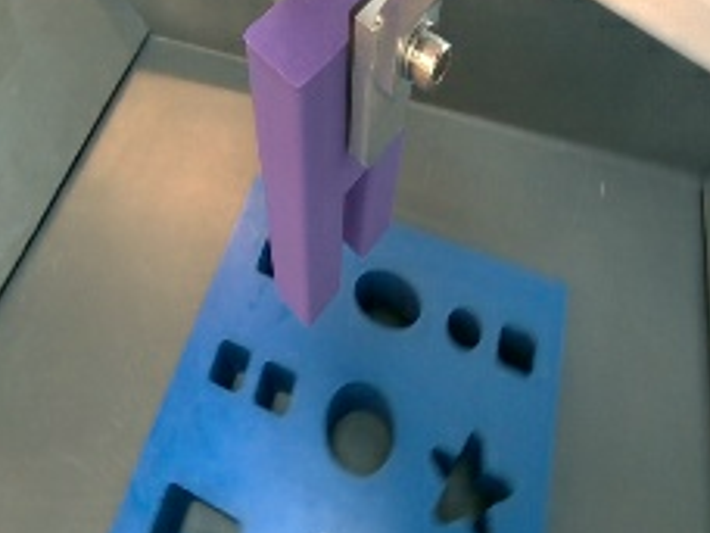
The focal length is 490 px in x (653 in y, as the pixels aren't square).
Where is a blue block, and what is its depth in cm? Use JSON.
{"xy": [397, 444], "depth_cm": 28.5}
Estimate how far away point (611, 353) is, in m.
0.345
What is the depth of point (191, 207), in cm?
43.1
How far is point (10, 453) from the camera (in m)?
0.352
